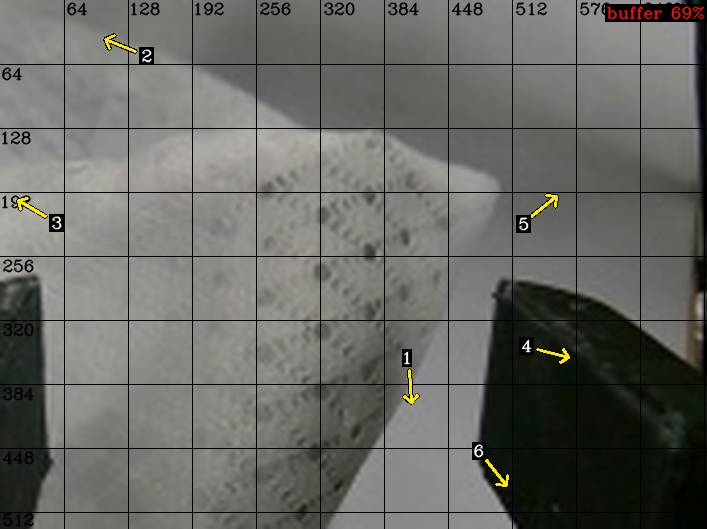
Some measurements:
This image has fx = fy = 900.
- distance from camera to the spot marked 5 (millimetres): 310
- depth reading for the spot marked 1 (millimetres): 236
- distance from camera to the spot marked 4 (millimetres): 94
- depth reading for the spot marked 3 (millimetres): 162
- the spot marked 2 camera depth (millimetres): 251
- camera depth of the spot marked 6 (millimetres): 104
